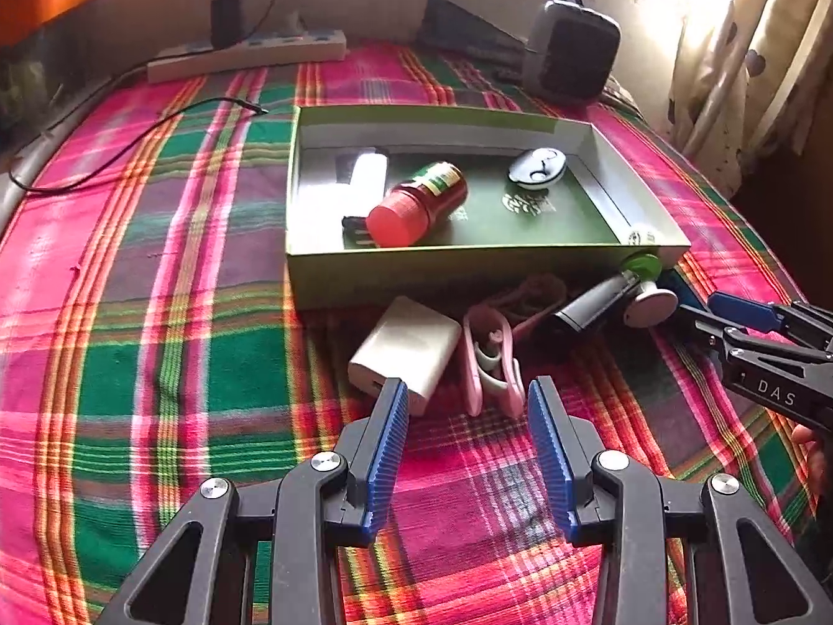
**With a barrier placed midway between the power strip and the pink clip, which side of it in the image, left or right, would the arm reach to grab the pink clip?
A: right
B: left**
A

**Reading the image line by line, starting at the top like a page of text, which of the beige power bank or the power strip comes later?
A: the power strip
B: the beige power bank**
B

**If the beige power bank shifted slightly right in the frame, would the horizontal distance between the beige power bank and the power strip shrink?
A: no
B: yes**
A

**If the beige power bank and the dark heater are sorted by x with reverse=True, which ends up last, the beige power bank or the dark heater?
A: the beige power bank
B: the dark heater**
A

**In normalised coordinates running from -1 at the right edge to +1 at the left edge, is the dark heater's horizontal coordinate positive or negative?
A: negative
B: positive**
A

